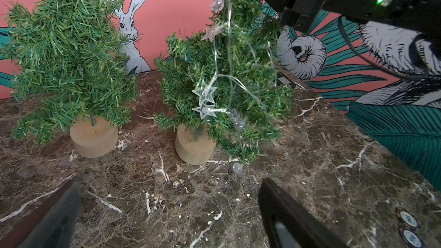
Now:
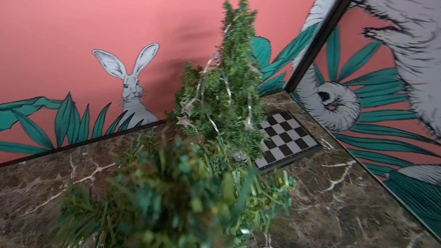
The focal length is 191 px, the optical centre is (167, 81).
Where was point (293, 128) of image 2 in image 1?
hidden
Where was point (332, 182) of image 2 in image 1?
[303, 110]
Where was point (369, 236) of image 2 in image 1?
[332, 144]
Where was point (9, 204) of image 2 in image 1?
[11, 126]
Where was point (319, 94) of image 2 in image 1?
[293, 49]
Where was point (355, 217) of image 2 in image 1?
[321, 132]
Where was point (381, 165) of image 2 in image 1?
[343, 100]
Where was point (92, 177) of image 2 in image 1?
hidden
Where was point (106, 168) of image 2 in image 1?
hidden
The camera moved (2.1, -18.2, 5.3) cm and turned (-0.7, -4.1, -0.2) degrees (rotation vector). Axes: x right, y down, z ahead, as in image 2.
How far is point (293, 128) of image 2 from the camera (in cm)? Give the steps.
Match in image 1: hidden, so can't triangulate
Depth by eye ~ 62.4 cm
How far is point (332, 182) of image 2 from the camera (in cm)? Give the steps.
Match in image 1: (303, 110)
Lens distortion: small, but non-square pixels can throw off triangulation
Depth by eye ~ 53.6 cm
